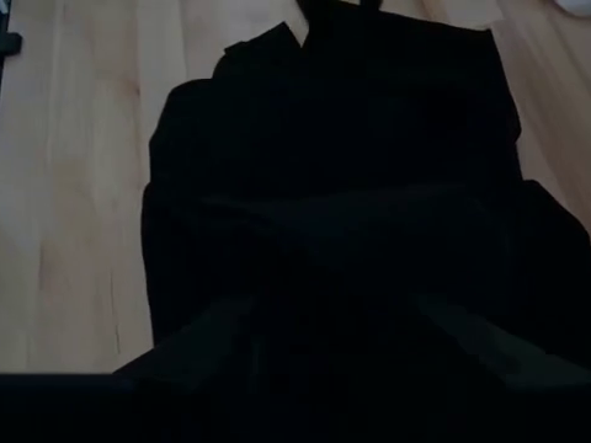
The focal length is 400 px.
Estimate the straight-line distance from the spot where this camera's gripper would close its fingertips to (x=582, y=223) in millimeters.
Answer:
234

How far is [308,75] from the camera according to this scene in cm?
33.6

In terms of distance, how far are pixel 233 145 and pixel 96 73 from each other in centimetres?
17.6

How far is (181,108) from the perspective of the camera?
1.142ft

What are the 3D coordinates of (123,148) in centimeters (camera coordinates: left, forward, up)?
(14.9, 34.3, 6.3)

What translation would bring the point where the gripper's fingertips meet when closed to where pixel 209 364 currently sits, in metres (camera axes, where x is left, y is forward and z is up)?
(0.022, -0.048, -0.003)

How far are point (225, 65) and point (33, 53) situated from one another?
0.713 ft

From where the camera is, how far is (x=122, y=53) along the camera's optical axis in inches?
15.26

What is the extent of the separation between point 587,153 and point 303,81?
0.705 feet

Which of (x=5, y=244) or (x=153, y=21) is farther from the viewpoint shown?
(x=153, y=21)

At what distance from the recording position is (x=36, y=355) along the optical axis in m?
0.28

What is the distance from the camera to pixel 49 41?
1.350 ft

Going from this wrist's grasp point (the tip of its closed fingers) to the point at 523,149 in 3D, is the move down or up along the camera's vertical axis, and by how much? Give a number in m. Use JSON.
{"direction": "up", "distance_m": 0.071}

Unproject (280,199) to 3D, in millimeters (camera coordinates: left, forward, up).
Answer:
(11, 289, 15)

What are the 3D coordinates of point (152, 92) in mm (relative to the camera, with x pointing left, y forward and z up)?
(131, 362, 117)

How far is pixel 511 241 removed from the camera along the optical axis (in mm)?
256

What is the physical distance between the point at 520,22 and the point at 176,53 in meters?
0.30

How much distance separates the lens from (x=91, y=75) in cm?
38.3

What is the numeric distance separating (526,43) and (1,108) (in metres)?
0.48

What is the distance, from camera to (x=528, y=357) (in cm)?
6.4

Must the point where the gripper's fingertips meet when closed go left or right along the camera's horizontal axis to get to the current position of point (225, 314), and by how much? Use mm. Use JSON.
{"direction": "left", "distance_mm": 23}

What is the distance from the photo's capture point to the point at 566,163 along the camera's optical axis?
0.28 metres

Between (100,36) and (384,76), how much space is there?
29.1 centimetres

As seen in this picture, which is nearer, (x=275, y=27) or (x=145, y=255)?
(x=145, y=255)

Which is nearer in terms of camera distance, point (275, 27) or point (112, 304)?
point (112, 304)
